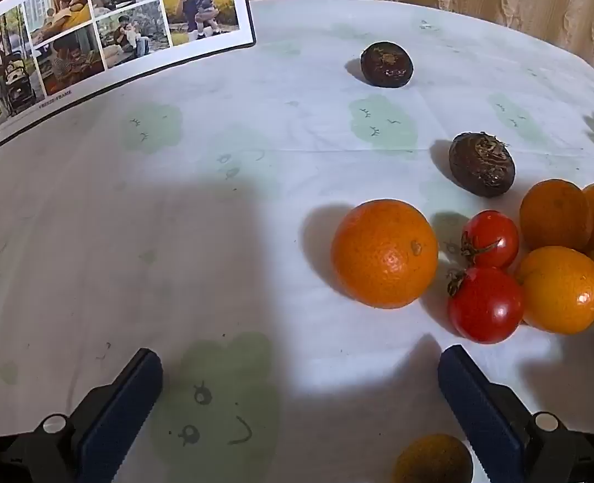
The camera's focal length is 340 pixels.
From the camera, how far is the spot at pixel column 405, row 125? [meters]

Close to 0.198 meters.

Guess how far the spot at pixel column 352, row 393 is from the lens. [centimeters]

About 10.3 centimeters from the camera.

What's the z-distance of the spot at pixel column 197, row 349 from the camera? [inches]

Estimated at 4.4 inches.

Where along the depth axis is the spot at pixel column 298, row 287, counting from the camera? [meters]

It's about 0.128 meters away.

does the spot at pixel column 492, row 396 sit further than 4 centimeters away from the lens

yes

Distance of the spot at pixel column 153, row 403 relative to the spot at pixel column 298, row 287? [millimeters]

Looks like 68 millimeters.

